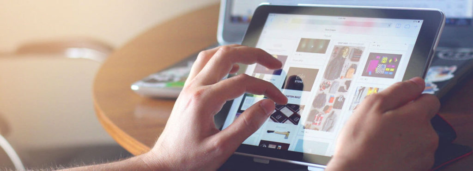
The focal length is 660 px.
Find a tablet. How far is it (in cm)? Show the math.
Pixel: (330, 72)
Edges: (224, 127), (439, 11)
Span in pixels = √((439 - 224)² + (127 - 11)²) = 244 px
Actual span ≈ 22.5 cm
Distance = focal length · actual span / span in pixels = 660 · 22.5 / 244 = 60.9 cm
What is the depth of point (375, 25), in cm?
61.9
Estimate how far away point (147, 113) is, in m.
0.734
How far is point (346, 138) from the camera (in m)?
0.521
